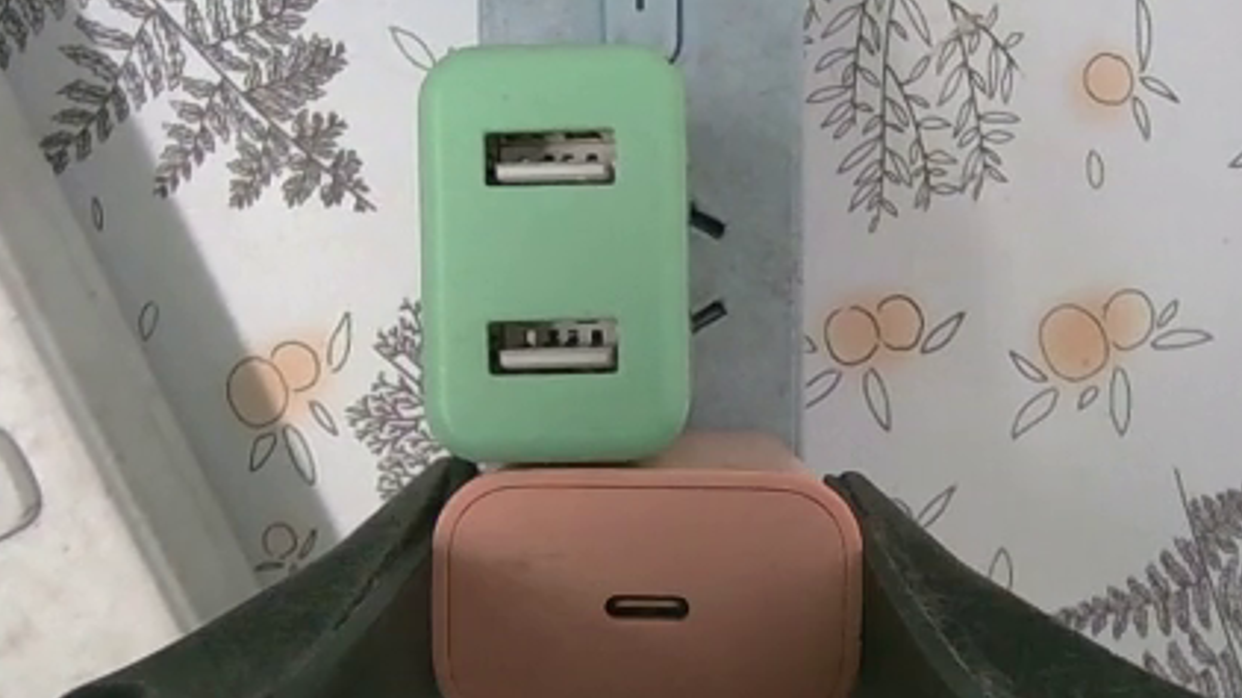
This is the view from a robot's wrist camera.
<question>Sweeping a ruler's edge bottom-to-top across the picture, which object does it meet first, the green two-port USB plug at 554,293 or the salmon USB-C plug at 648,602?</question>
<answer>the salmon USB-C plug</answer>
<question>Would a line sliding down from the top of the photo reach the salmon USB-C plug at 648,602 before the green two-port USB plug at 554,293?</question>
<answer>no</answer>
